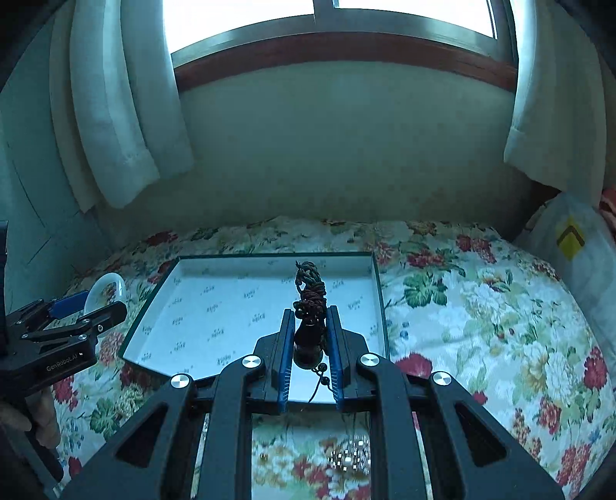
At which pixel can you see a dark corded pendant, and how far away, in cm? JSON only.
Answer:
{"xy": [310, 298], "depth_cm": 12.6}

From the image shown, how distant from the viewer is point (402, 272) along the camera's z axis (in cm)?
34.8

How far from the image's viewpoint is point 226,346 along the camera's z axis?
0.267 m

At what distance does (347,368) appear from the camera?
7.5 cm

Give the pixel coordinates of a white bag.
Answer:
[574,245]

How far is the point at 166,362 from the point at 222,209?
0.417 metres

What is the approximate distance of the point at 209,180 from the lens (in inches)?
20.62

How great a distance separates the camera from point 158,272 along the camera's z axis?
43.3cm

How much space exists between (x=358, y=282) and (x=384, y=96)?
383 millimetres

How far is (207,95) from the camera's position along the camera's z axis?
0.398 metres

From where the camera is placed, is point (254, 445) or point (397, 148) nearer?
point (254, 445)

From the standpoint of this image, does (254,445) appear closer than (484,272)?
Yes

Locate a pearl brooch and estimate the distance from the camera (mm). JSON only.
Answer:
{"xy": [350, 456], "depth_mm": 157}

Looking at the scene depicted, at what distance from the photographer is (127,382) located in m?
0.218

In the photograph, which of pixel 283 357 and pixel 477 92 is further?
pixel 477 92

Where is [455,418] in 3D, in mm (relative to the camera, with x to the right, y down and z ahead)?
(40, 44, 45)

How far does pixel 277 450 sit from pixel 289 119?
21.55 inches

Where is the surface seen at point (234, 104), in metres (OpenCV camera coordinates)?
(-0.166, -0.334, 0.416)

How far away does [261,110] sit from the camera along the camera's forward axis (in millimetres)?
426

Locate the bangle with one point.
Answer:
(106, 290)

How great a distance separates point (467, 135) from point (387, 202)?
0.271m
